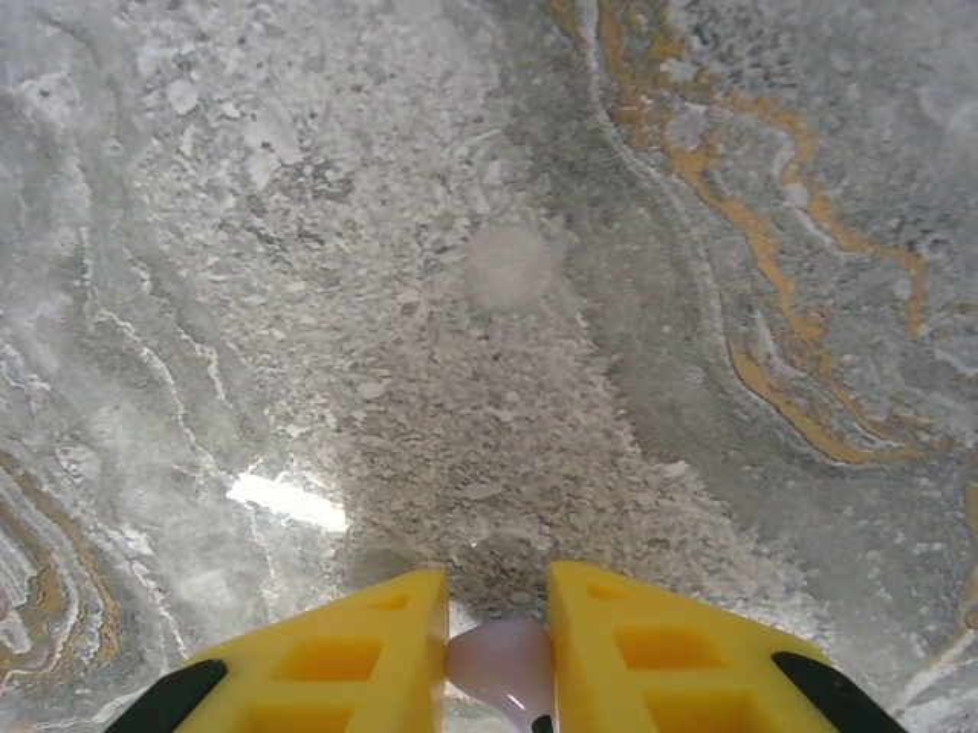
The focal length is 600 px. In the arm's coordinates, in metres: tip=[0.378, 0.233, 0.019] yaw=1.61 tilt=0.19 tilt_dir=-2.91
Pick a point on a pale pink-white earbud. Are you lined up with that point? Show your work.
Pale pink-white earbud: at (497, 665)
Going straight down, the gripper lands at: (498, 579)
Gap right in the image ≈ 0.000 m
Gap up in the image ≈ -0.006 m
Image right, in the arm's axes = (cos(yaw), sin(yaw)) = (cos(1.61), sin(1.61)) = (-0.039, 0.999)
Image up, in the arm's axes = (-sin(yaw), cos(yaw)) = (-0.999, -0.039)
Move = gap right · image right + gap up · image up = 0.000 · (-0.039, 0.999) + (-0.006) · (-0.999, -0.039) = (0.006, 0.000) m
Target = tip + move = (0.378, 0.233) + (0.006, 0.000) = (0.384, 0.233) m
Length of the move = √(0.006² + 0.000²) = 0.006 m
Lined up (within 0.02 m)? 0.006 < 0.02, so yes
